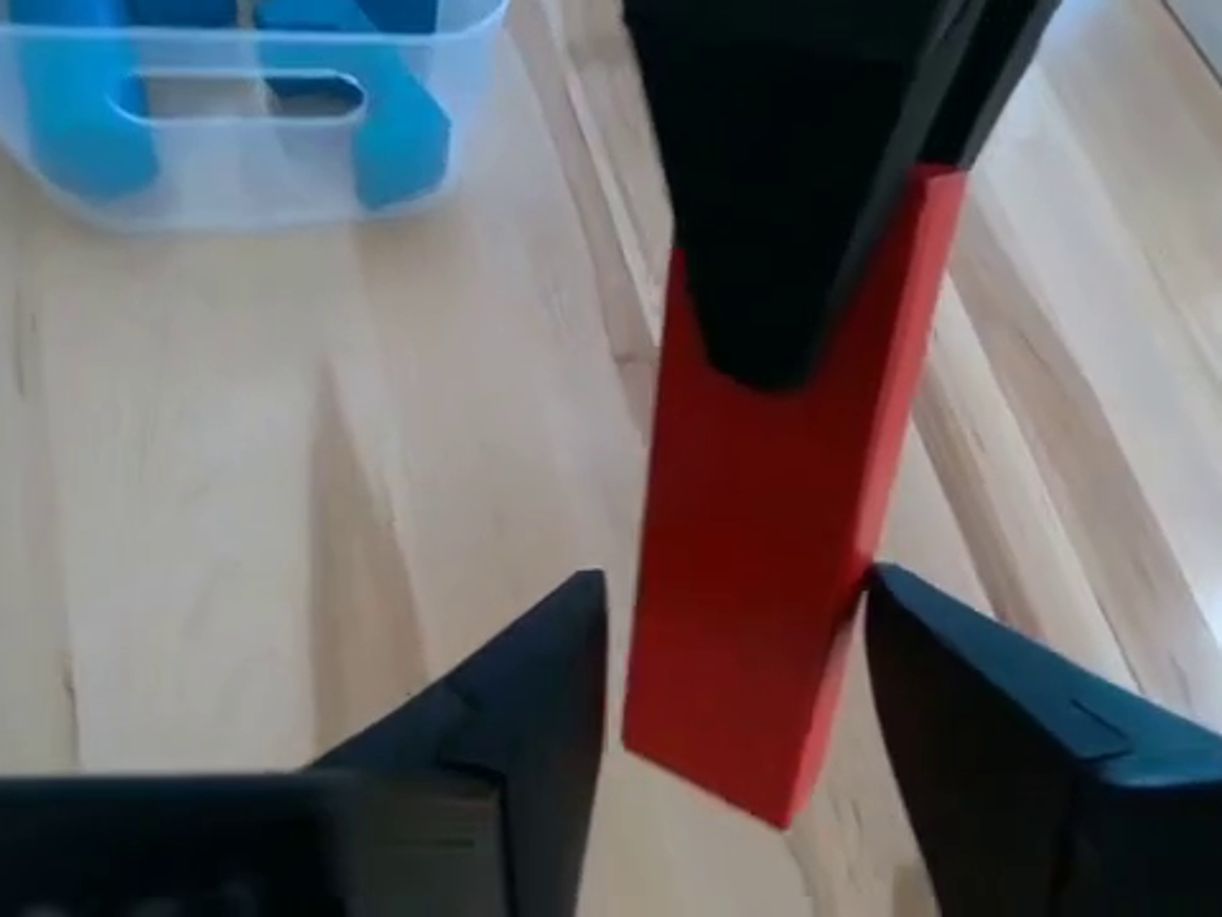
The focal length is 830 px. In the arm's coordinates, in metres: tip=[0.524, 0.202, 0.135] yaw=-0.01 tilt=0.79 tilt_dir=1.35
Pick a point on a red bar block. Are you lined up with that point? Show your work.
Red bar block: at (770, 462)
Where the gripper would land if it went straight down: (746, 600)
Error right in the image ≈ -0.003 m
Error up in the image ≈ 0.012 m
Image right, in the arm's axes = (cos(yaw), sin(yaw)) = (cos(-0.01), sin(-0.01)) = (1.000, -0.010)
Image up, in the arm's axes = (-sin(yaw), cos(yaw)) = (0.010, 1.000)
Move = error right · image right + error up · image up = -0.003 · (1.000, -0.010) + 0.012 · (0.010, 1.000) = (-0.003, 0.012) m
Goal = tip + move = (0.524, 0.202) + (-0.003, 0.012) = (0.521, 0.214) m
Length of the move = √((-0.003)² + 0.012²) = 0.012 m
Lined up (within 0.02 m)? 0.012 < 0.02, so yes
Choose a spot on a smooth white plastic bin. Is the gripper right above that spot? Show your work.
Smooth white plastic bin: at (238, 166)
Where the gripper would land if it went straight down: (746, 600)
Error right in the image ≈ -0.115 m
Error up in the image ≈ 0.145 m
Image right, in the arm's axes = (cos(yaw), sin(yaw)) = (cos(-0.01), sin(-0.01)) = (1.000, -0.010)
Image up, in the arm's axes = (-sin(yaw), cos(yaw)) = (0.010, 1.000)
Move = error right · image right + error up · image up = -0.115 · (1.000, -0.010) + 0.145 · (0.010, 1.000) = (-0.114, 0.146) m
Goal = tip + move = (0.524, 0.202) + (-0.114, 0.146) = (0.410, 0.348) m
Length of the move = √((-0.114)² + 0.146²) = 0.185 m
Lined up (within 0.02 m)? 0.185 ≥ 0.02, so no
